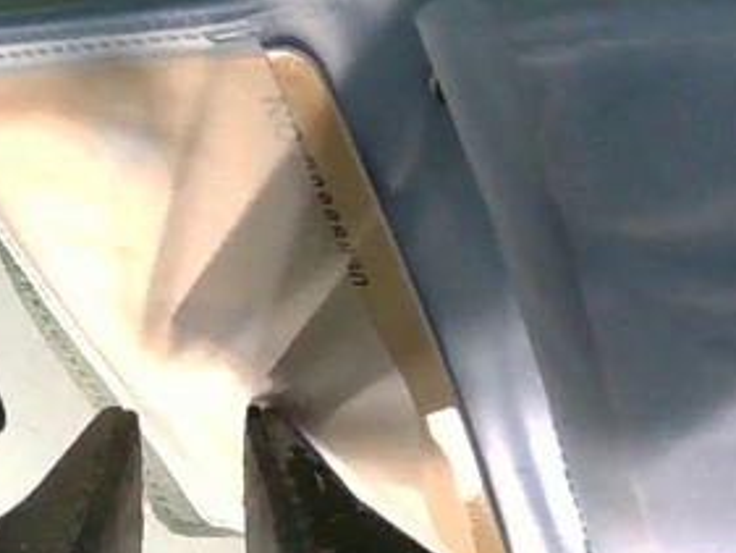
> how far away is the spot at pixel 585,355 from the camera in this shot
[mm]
108mm from the camera.
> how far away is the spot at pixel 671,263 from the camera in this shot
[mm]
97mm from the camera.
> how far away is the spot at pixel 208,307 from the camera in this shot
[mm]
129mm from the camera.
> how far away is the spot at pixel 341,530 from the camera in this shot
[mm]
99mm from the camera.
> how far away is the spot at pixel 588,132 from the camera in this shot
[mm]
91mm from the camera.
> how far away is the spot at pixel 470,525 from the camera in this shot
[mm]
133mm from the camera.
